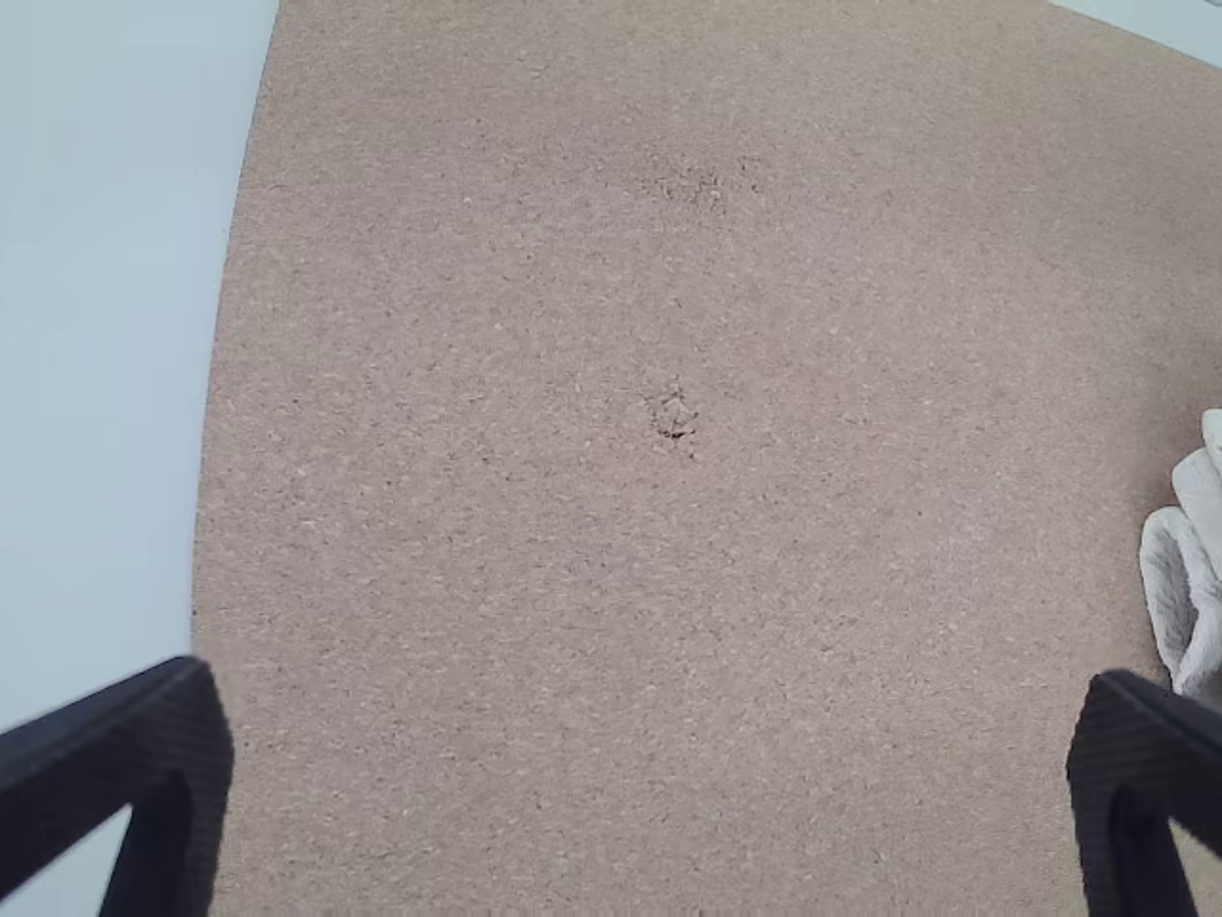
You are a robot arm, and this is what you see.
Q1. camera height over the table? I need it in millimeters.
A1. 249

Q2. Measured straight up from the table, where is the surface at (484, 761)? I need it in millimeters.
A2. 0

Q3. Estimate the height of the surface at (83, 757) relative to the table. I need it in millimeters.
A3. 171

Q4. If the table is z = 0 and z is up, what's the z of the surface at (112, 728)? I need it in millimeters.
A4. 166

